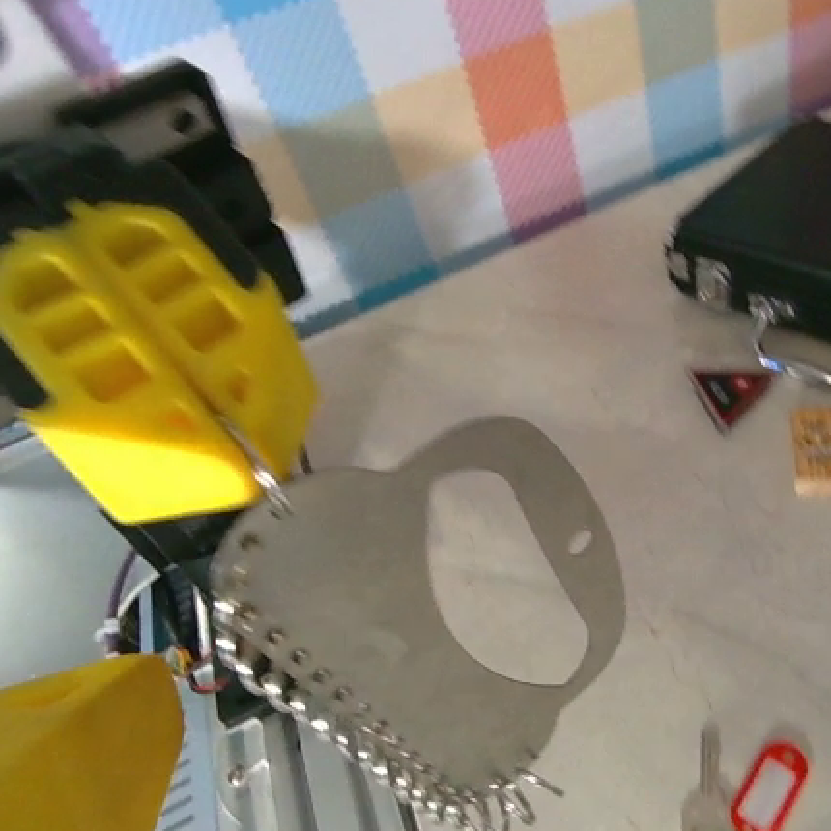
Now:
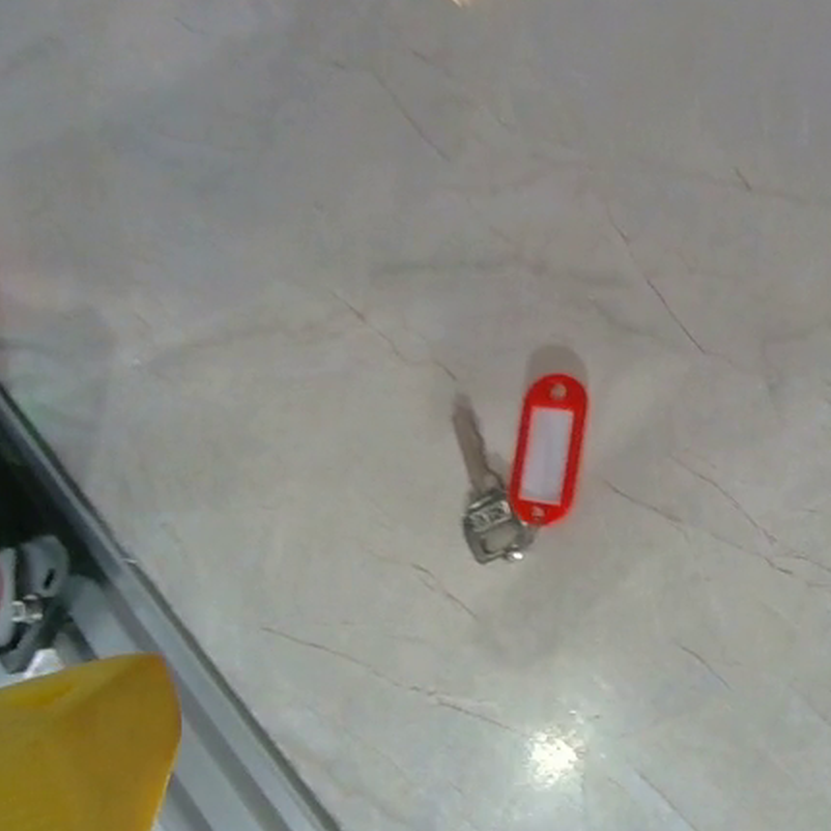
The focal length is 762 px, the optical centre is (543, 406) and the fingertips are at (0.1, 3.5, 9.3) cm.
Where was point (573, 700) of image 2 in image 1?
out of view
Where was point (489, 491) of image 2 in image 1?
[712, 797]
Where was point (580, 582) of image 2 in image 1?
out of view
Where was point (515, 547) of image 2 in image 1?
out of view
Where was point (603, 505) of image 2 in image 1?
out of view
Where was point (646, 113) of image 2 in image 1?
out of view
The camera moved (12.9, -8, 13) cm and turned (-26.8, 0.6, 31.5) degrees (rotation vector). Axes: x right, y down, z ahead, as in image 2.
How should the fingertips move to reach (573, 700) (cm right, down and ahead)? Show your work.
Same point in image 1: out of view, so can't triangulate
Depth ≈ 23.0 cm
Right of the camera = (x − centre x) × depth / focal length = (573 − 543) × 23.0 / 762 = 0.9 cm
Down from the camera = (y − centre y) × depth / focal length = (700 − 406) × 23.0 / 762 = 8.9 cm
Offset = (right, down, depth) − fingertips = (0.9, 8.9, 23.0) − (0.1, 3.5, 9.3) = (0.8, 5.4, 13.7) cm
Between the fingers? no
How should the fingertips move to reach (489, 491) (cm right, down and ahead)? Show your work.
Same point in image 1: (712, 797)
Lens distortion: small
Corrected for the turn = (712, 797) rotated by (26.8, -0.6, -31.5) degrees = (762, 300)
Shift in x = 762 − 489 = 273 px
Pixels from centre = 762 − 543 = 219 px
Depth = (focal length × move right − pixels from centre × move ahead) / shift = (762 × 12.9 − 219 × 13) / 273 = (9829.8 − 2847) / 273 = 6982.8 / 273 = 25.6 cm
Right of the camera = (x − centre x) × depth / focal length = (489 − 543) × 25.6 / 762 = -1.8 cm
Down from the camera = (y − centre y) × depth / focal length = (491 − 406) × 25.6 / 762 = 2.9 cm
Offset = (right, down, depth) − fingertips = (-1.8, 2.9, 25.6) − (0.1, 3.5, 9.3) = (-1.9, -0.6, 16.3) cm
Between the fingers? no
